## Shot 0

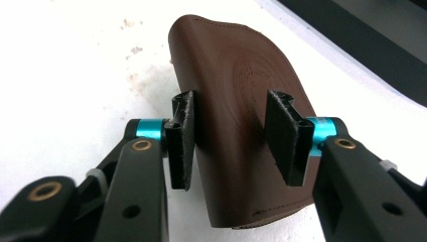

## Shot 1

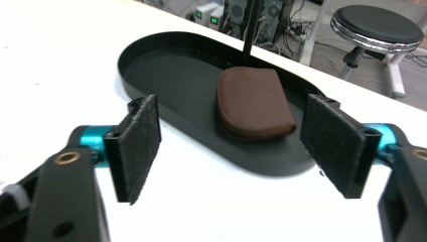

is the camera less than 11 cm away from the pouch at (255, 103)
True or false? False.
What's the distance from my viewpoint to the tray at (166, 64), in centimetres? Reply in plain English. Looks like 34.2 cm.
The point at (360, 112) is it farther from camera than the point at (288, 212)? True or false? True.
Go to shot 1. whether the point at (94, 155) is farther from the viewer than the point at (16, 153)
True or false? False.
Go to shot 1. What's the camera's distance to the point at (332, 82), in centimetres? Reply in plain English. The depth is 35.2 cm.
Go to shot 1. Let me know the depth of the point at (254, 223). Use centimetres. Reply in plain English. It's roughly 19.2 cm from the lens.
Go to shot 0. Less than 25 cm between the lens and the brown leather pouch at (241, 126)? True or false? True.
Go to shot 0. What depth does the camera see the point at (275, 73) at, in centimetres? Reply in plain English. I'd estimate 15.1 cm.
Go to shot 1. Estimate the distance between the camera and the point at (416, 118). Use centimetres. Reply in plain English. 30.5 cm or so.
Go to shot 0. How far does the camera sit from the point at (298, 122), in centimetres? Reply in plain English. About 8.0 cm.
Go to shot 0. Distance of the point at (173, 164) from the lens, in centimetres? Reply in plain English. Approximately 8.0 cm.
